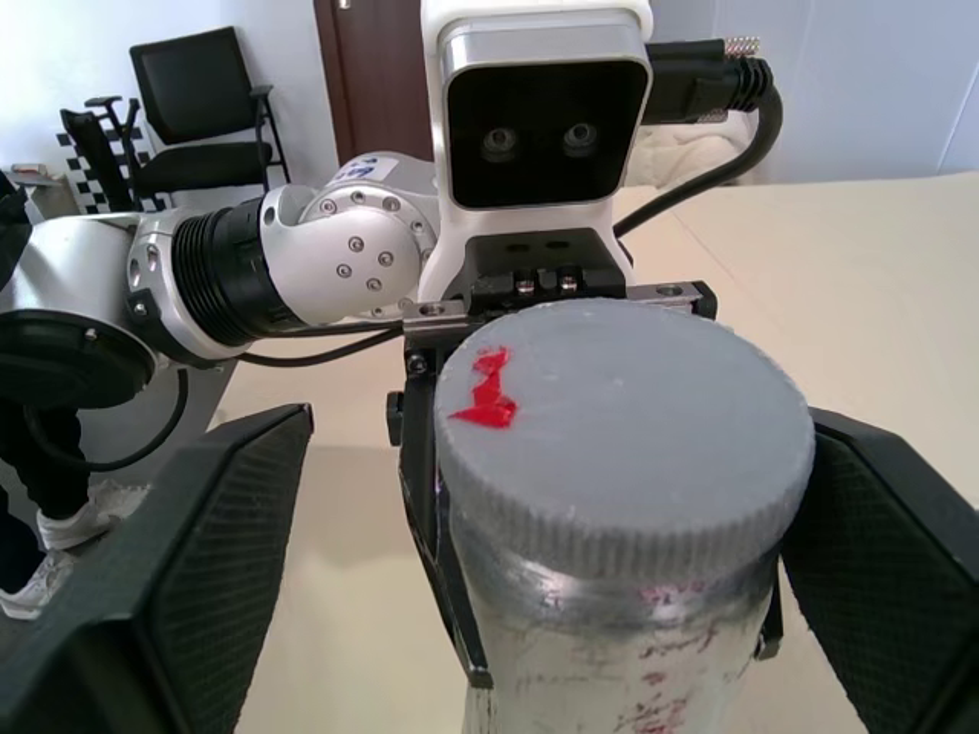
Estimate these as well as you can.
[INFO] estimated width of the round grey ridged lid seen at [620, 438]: 0.045 m
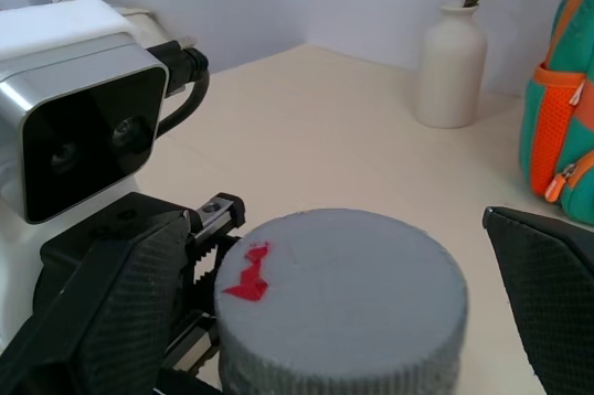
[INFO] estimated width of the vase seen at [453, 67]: 0.073 m
